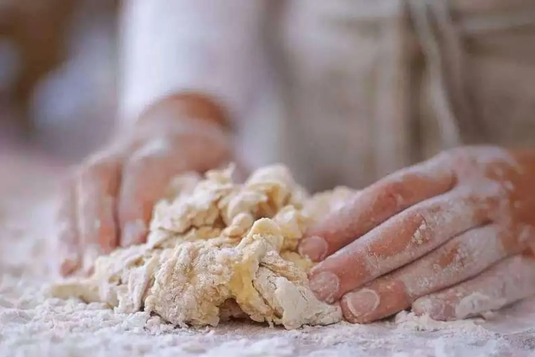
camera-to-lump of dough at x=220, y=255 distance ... 41.4 cm
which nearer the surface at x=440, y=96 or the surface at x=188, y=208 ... the surface at x=188, y=208
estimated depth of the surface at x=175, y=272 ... 41.6 cm
